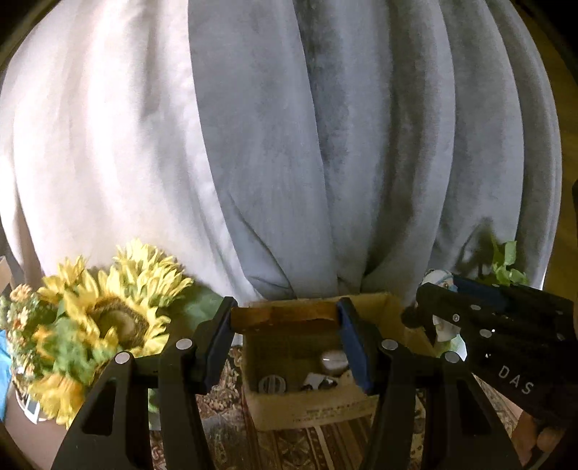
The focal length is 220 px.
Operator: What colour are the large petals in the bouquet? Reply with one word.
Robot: Yellow
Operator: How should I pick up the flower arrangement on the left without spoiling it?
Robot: Support it from its base and avoid squeezing the petals.
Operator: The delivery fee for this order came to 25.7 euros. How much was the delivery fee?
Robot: The delivery fee was 25.7 euros.
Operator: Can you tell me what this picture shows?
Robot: A black gripper is held over an open box with a few small items inside, with a bunch of flowers to the left and long curtains behind.
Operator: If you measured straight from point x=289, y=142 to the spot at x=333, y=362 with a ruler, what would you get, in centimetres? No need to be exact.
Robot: 34 centimetres
